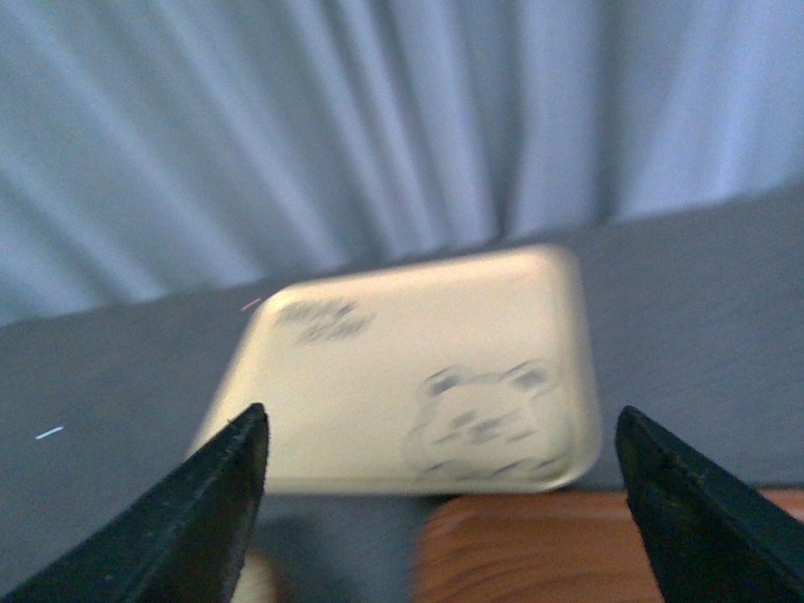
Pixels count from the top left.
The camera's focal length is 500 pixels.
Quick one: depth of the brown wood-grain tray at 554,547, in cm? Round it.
28 cm
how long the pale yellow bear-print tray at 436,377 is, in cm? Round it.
33 cm
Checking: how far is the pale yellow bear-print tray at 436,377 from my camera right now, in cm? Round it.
39 cm
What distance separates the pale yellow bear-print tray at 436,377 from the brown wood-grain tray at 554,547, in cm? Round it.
15 cm
